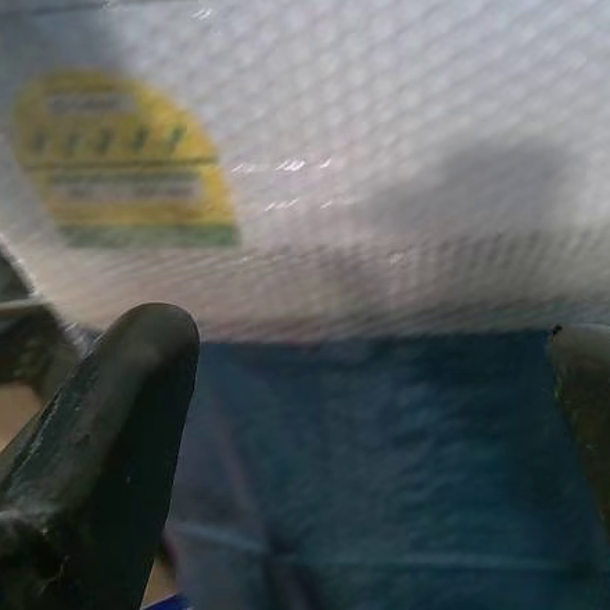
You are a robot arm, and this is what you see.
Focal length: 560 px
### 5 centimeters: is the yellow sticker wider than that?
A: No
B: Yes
B

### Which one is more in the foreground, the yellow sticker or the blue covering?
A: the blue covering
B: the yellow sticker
B

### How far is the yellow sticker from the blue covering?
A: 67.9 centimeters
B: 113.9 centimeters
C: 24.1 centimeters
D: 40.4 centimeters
C

